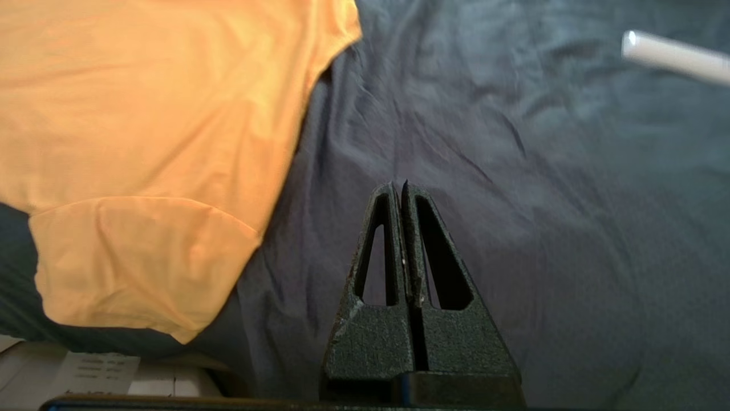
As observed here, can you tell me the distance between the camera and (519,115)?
391mm

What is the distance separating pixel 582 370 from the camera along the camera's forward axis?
31.0 cm

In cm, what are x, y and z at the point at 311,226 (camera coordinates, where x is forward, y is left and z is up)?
(30.2, 4.4, -1.4)

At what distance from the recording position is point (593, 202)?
1.070 feet

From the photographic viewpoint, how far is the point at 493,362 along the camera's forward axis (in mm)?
72

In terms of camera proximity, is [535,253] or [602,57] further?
[602,57]

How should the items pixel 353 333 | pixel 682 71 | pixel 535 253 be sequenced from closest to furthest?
pixel 353 333, pixel 535 253, pixel 682 71

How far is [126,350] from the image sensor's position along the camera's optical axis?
1.601 ft

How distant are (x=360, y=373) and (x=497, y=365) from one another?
27mm

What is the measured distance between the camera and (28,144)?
12.54 inches

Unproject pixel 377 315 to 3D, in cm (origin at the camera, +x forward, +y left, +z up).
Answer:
(8.0, -0.3, -2.3)

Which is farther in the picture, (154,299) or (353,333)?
(154,299)

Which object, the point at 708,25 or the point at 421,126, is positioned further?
the point at 708,25

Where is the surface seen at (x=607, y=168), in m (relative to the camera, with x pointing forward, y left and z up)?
(0.347, -0.230, 0.039)

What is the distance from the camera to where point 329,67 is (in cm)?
40.1

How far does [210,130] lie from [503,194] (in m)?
0.274

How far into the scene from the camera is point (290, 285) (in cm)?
30.2

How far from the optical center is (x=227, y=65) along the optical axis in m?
0.401

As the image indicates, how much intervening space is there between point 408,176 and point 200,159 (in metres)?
0.182

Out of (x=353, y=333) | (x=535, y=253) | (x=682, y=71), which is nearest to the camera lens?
(x=353, y=333)

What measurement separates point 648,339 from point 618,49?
36.3cm

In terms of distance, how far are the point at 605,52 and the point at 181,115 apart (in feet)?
1.661

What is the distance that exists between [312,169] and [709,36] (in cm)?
56.8
